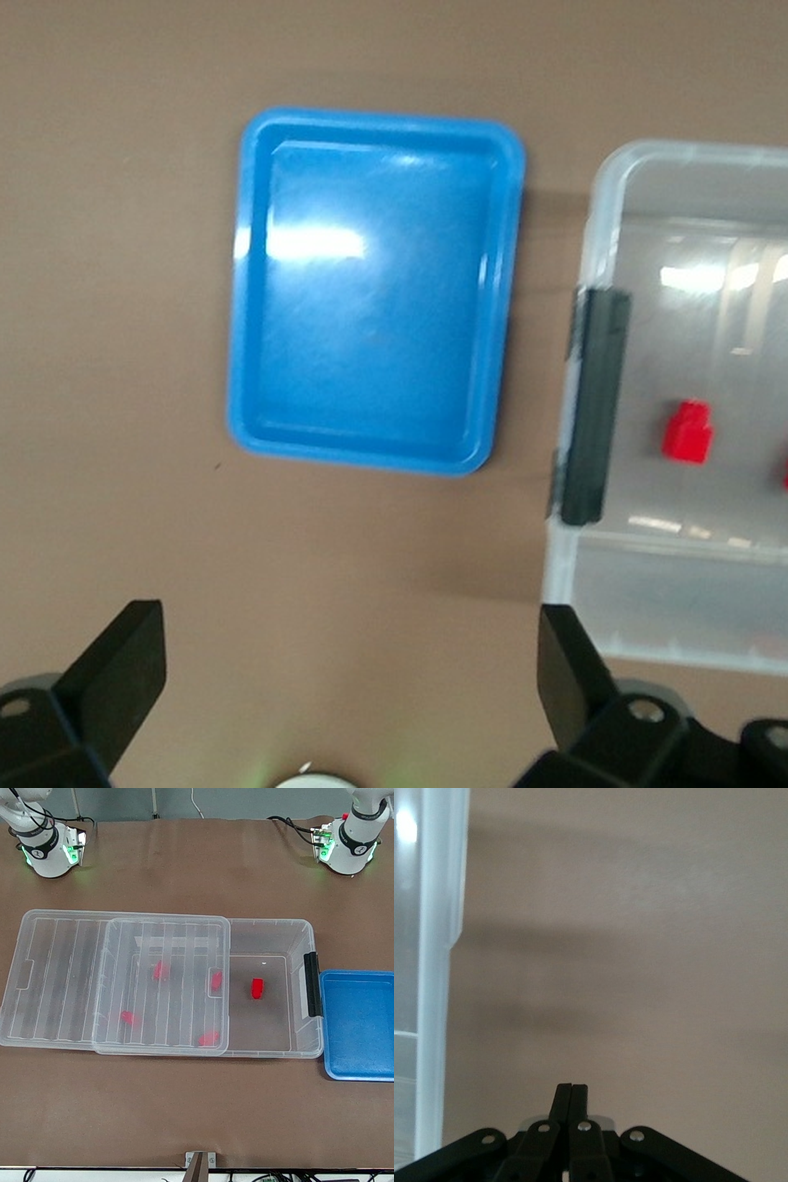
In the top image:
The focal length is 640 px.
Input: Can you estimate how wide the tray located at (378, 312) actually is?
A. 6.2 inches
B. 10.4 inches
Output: B. 10.4 inches
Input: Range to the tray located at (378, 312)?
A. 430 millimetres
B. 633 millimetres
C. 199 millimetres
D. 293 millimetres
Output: B. 633 millimetres
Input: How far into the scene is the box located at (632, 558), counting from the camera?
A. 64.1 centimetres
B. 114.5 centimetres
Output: A. 64.1 centimetres
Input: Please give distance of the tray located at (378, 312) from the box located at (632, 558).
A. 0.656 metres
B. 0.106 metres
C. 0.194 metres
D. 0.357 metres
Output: D. 0.357 metres
